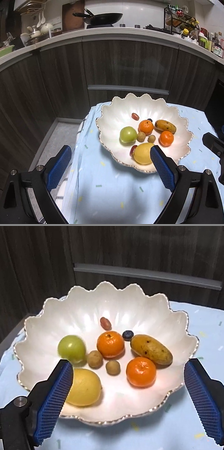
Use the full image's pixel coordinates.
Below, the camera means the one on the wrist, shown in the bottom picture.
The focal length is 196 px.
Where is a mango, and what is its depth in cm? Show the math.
Pixel: (151, 346)
Edges: (130, 339), (172, 362)
Size in the image = sqrt((172 - 130)^2 + (362 - 339)^2) = 48 px
Actual size: about 7.7 cm
Distance from the camera = focal length * actual size / size in the image = 196 * 7.7 / 48 = 31.4 cm
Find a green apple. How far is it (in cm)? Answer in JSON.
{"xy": [71, 349], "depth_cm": 29.6}
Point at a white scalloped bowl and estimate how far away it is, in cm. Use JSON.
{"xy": [181, 324], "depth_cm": 32.3}
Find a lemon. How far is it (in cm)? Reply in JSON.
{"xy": [83, 386], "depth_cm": 23.5}
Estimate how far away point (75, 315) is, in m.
0.383
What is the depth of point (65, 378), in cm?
10.2
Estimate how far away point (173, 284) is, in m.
0.699
